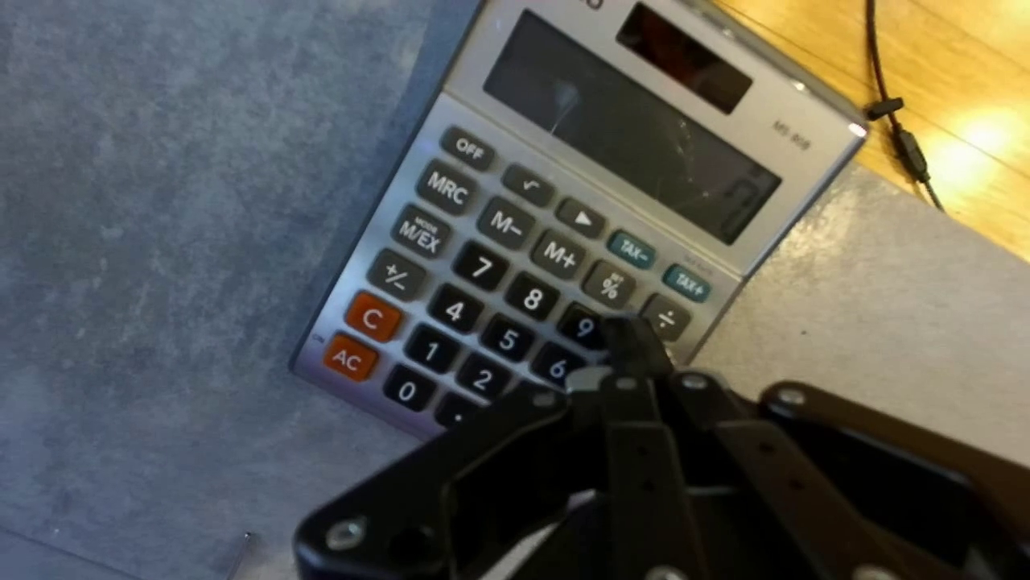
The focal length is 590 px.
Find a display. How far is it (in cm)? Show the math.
Position in the image: (552, 81)
Opposite edges: (504, 49), (754, 215)
Size in pixels = √((754 - 504)² + (215 - 49)²) = 300 px
True size ≈ 8.3 cm
Distance from the camera = focal length · true size / size in pixels = 590 · 8.3 / 300 = 16.3 cm
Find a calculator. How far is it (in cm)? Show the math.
Position in the image: (631, 143)
Opposite edges: (410, 139), (725, 309)
Size in pixels = √((725 - 410)² + (309 - 139)²) = 358 px
True size ≈ 10.3 cm
Distance from the camera = focal length · true size / size in pixels = 590 · 10.3 / 358 = 17.0 cm
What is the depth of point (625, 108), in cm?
15.9
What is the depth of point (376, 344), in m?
0.173
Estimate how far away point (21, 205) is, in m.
0.170
